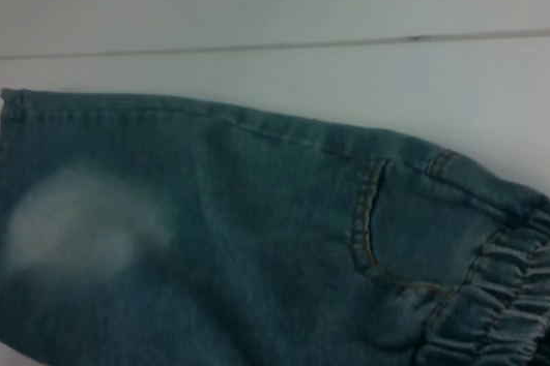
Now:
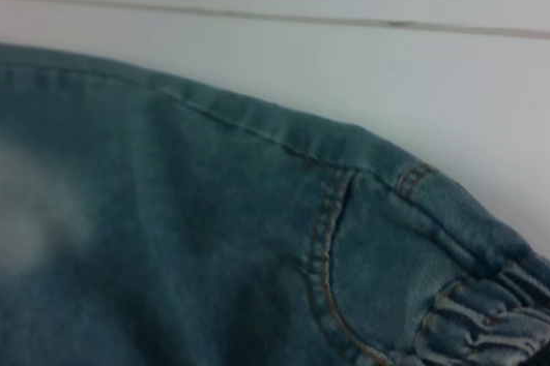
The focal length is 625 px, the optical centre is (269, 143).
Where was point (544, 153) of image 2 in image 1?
[541, 126]
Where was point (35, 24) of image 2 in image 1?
[121, 69]
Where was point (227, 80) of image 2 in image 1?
[277, 96]
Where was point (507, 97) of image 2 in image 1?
[508, 82]
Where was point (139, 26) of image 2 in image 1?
[203, 60]
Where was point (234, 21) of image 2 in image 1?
[280, 46]
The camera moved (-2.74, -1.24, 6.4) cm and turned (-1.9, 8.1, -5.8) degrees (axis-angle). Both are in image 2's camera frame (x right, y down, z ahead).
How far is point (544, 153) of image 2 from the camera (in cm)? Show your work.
Match in image 1: (541, 126)
Lens distortion: small
Without the rotation = (541, 126) rotated by (1.9, -8.1, 5.8) degrees = (443, 129)
Disparity in x = 443 − 544 = -101 px
Pixels from centre = 443 − 269 = 174 px
Depth = (focal length × move right − pixels from centre × move ahead) / disparity = (625 × (-2.74) − 174 × 6.4) / (-101) = (-1712.5 − 1113.6) / (-101) = -2826.1 / (-101) = 28.0 cm
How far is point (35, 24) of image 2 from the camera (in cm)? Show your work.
Match in image 1: (121, 69)
Lens distortion: small
Without the rotation = (121, 69) rotated by (1.9, -8.1, 5.8) degrees = (33, 24)
Disparity in x = 33 − 35 = -2 px, too small to triangulate
Depth ≈ 46.2 cm
